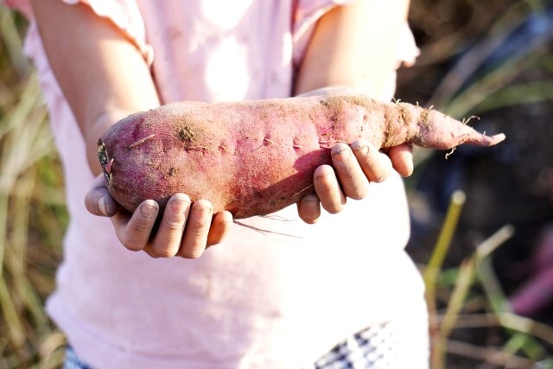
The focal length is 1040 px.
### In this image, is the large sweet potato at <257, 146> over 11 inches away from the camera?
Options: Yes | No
Yes

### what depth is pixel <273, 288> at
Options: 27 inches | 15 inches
27 inches

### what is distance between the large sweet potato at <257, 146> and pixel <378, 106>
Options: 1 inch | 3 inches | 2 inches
3 inches

